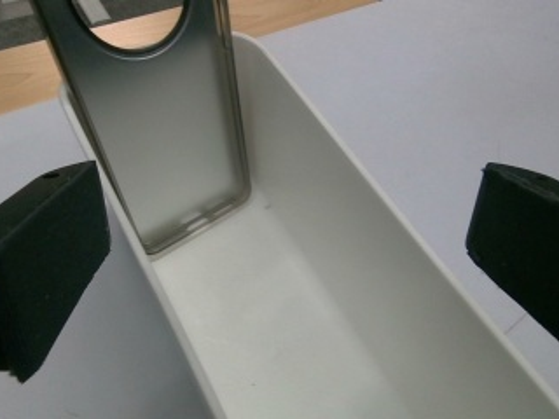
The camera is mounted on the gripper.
Quick check: how far is the plate at 165,131 from the spot at 35,95? Answer in centimetres. Number only. -> 18.3
What's the depth to the plate at 165,131? Answer in centimetres. Number only. -> 19.1
If I'm looking through this camera, how far away is the spot at 292,308? Answer in centimetres. Number only. -> 21.6
What's the z-distance of the spot at 385,311 from the camera? Answer in centimetres. Number only. -> 18.1
how far away is the spot at 105,130 from the camera in this shot
Answer in centimetres. Number only. -> 16.8
Which object, the spot at 7,376 or the spot at 523,233, has more distance to the camera? -> spot at 7,376
Tell me the distance between the spot at 292,308 and the spot at 105,130. Answer in centimetres. Number only. -> 13.4
